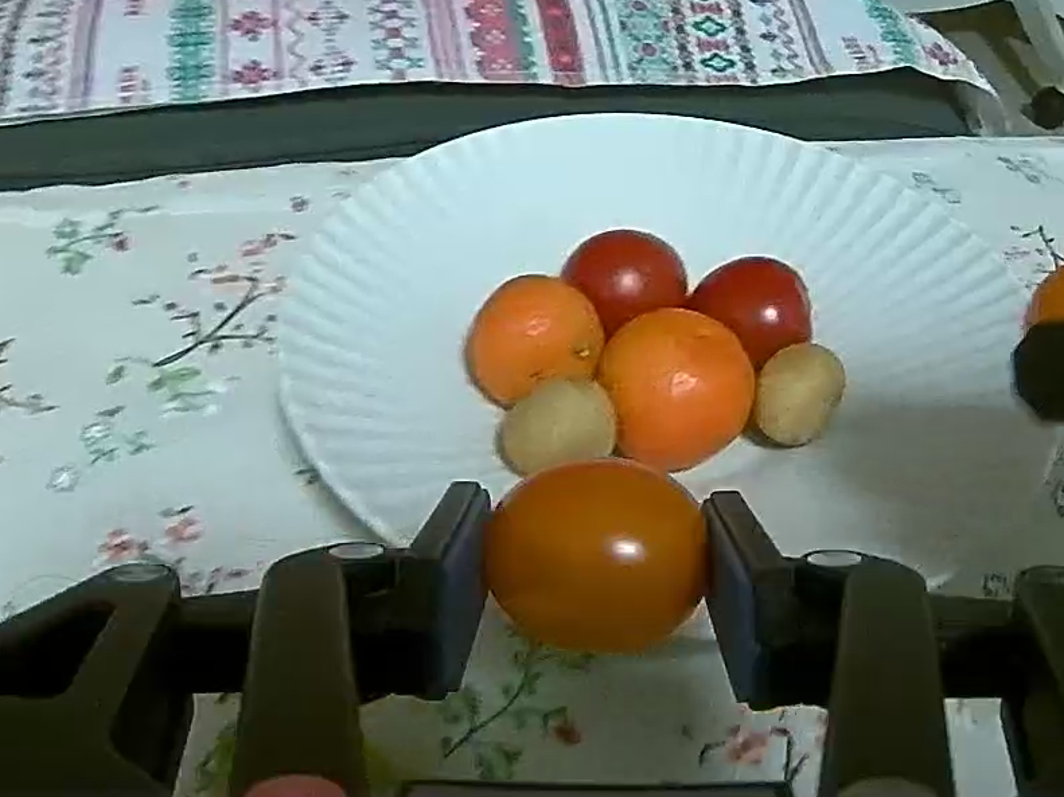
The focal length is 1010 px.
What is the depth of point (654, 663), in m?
0.221
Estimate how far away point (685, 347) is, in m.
0.259
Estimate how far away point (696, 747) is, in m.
0.204
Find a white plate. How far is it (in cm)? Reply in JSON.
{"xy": [409, 289], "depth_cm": 29.1}
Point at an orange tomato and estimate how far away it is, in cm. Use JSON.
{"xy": [593, 554], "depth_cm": 13.7}
